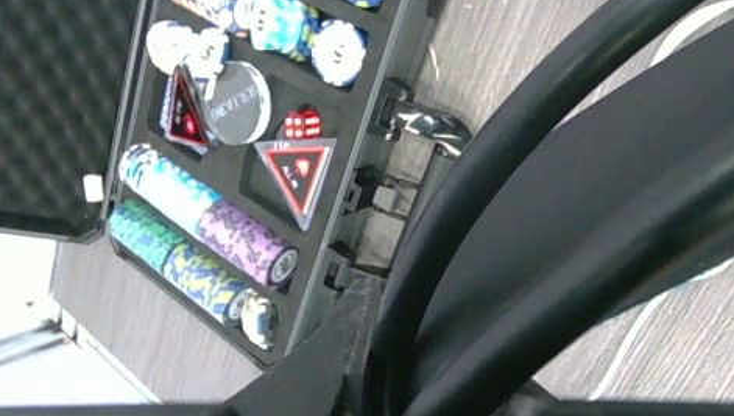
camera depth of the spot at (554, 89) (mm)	88
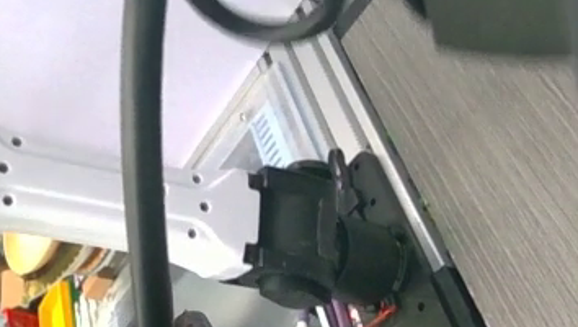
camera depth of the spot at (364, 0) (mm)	685
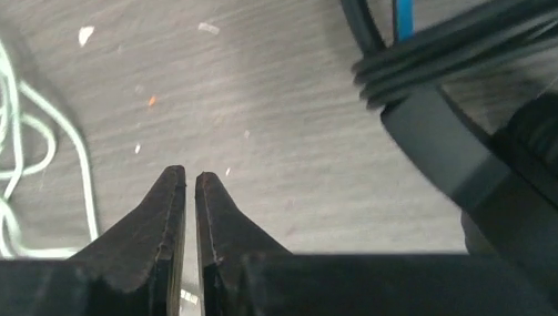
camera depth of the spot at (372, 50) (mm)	155
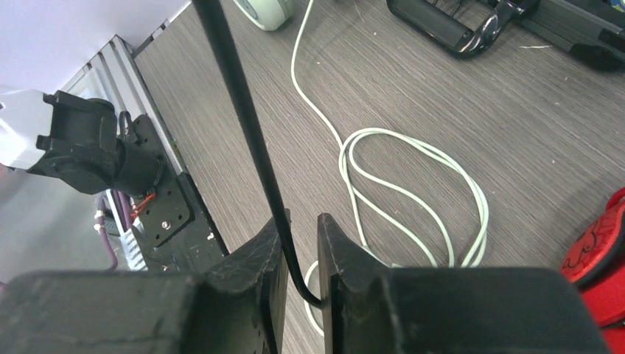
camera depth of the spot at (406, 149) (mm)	319
